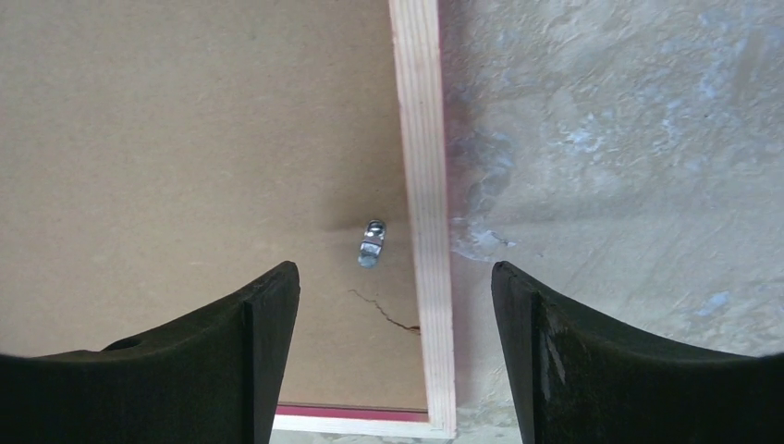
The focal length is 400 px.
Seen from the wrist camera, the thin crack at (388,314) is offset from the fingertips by 0.3 cm to the left.
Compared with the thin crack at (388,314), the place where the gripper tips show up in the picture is higher.
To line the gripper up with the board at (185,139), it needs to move 8.2 cm to the left.
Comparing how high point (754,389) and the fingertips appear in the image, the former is lower.
